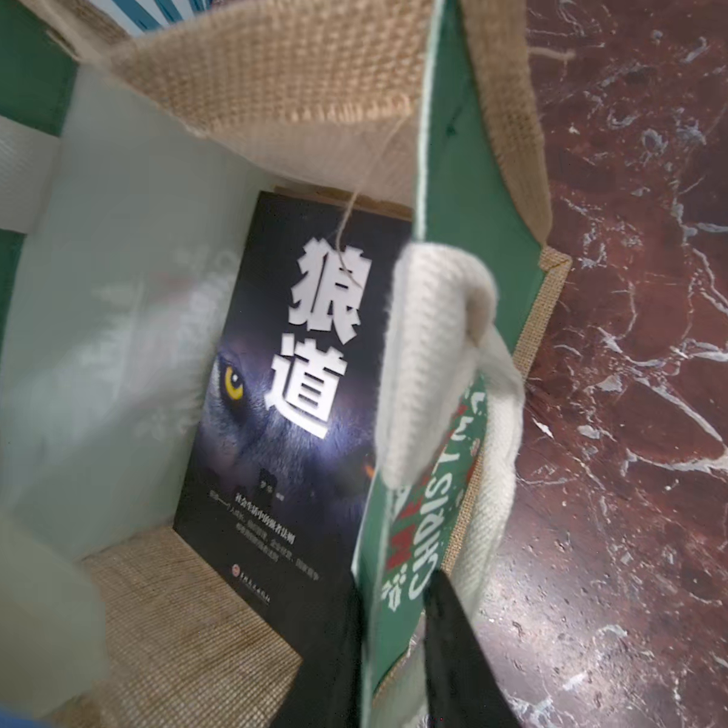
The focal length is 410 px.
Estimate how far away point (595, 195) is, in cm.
27.0
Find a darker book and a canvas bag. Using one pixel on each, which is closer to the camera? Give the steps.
Darker book: at (278, 478), depth: about 22.6 cm
Canvas bag: at (330, 94), depth: about 9.0 cm
Compare the depths: 9.0 < 22.6
Closer: canvas bag
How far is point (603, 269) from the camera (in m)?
0.267
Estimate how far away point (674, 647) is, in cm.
24.5
